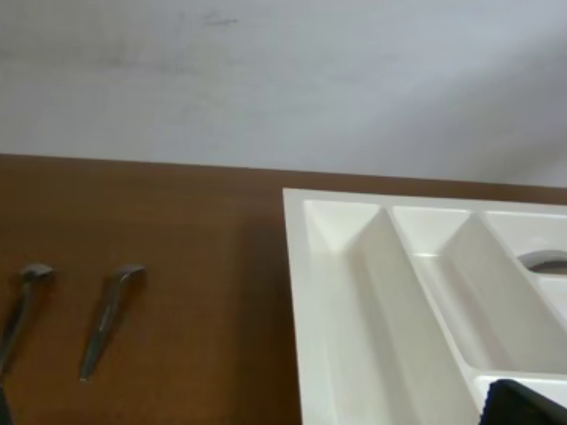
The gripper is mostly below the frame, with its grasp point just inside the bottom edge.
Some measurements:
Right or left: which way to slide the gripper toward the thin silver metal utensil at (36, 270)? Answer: left
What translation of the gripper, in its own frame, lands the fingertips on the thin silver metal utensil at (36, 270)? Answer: left: 17.7 cm, down: 13.7 cm and forward: 28.4 cm
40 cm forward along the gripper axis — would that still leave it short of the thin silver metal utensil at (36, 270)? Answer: nope
